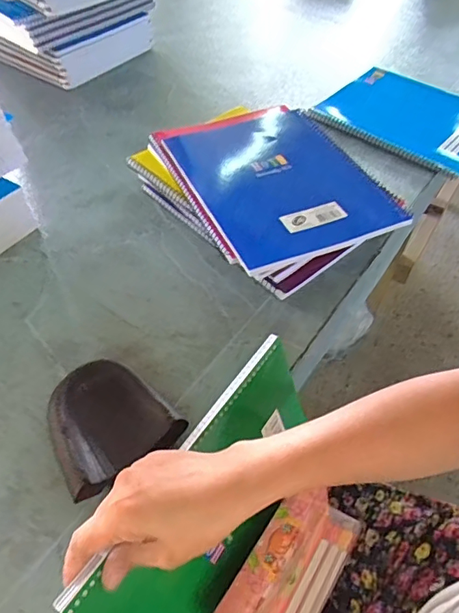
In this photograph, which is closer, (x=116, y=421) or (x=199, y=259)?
(x=116, y=421)

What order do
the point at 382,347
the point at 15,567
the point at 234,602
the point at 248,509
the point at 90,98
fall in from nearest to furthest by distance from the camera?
the point at 248,509
the point at 15,567
the point at 234,602
the point at 90,98
the point at 382,347

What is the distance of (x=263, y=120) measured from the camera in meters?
0.62

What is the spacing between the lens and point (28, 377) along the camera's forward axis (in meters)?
0.45

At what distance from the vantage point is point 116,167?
0.66 metres

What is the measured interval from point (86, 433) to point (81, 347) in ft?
0.35

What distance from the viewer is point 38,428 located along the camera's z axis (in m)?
0.41

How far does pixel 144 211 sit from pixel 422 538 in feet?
1.53

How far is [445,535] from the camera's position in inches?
18.79

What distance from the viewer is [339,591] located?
0.49m

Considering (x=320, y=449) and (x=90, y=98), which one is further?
(x=90, y=98)

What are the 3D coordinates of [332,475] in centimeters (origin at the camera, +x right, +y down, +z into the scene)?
(6.7, 11.0, 31.9)

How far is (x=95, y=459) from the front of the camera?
374 millimetres

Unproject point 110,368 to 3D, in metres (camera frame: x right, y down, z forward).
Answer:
(-0.102, 0.053, 0.421)

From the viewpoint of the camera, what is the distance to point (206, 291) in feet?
1.69

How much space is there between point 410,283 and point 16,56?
53.93 inches

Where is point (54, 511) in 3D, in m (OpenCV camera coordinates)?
(-0.132, 0.156, 0.371)

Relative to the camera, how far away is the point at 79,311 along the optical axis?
1.626 ft

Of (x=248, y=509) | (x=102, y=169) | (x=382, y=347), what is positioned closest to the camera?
(x=248, y=509)

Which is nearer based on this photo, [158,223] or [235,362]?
[235,362]

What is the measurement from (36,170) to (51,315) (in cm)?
26.0

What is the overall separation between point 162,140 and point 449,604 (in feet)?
1.85

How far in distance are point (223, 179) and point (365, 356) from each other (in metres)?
1.02
